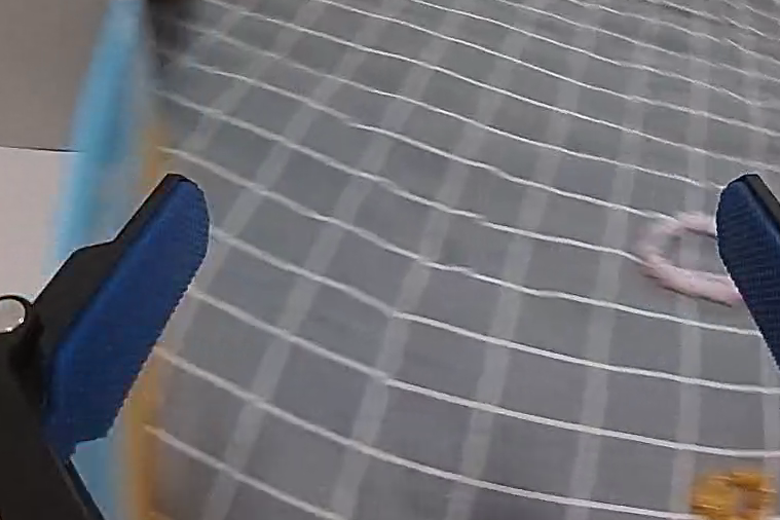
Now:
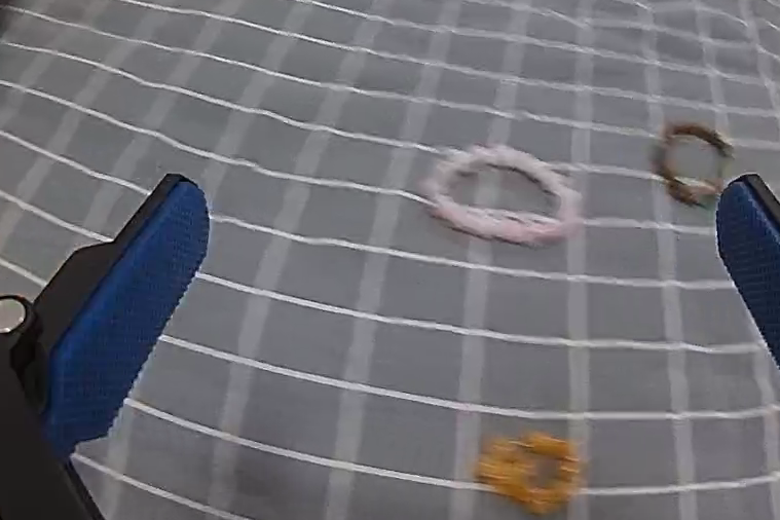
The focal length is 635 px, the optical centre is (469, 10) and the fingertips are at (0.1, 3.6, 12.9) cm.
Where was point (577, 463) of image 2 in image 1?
[769, 494]
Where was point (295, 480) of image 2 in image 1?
[531, 518]
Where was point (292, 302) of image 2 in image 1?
[528, 352]
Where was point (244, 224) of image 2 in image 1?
[473, 274]
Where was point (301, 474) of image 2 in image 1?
[537, 512]
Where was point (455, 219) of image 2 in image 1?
[669, 279]
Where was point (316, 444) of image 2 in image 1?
[552, 484]
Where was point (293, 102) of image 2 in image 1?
[509, 157]
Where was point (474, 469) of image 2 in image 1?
[689, 501]
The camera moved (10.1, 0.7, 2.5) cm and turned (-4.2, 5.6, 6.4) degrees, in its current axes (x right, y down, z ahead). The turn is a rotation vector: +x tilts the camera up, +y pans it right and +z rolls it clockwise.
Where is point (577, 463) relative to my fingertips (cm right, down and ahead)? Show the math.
Same point in image 1: (769, 494)
Lens distortion: too large to triangulate
Estimated depth ≈ 21.9 cm
Right of the camera ≈ 4.6 cm
Down from the camera ≈ 19.5 cm
Offset = (right, down, depth) - fingertips = (4.6, 19.5, 21.9) - (0.1, 3.6, 12.9) = (4.5, 15.9, 9.0) cm
Between the fingers? no
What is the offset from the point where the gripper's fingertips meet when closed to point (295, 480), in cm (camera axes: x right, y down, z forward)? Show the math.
Same point in image 1: (531, 518)
Lens distortion: too large to triangulate
Estimated depth ≈ 20.0 cm
Right of the camera ≈ -7.1 cm
Down from the camera ≈ 19.3 cm
Offset = (right, down, depth) - fingertips = (-7.1, 19.3, 20.0) - (0.1, 3.6, 12.9) = (-7.2, 15.7, 7.1) cm
Between the fingers? no
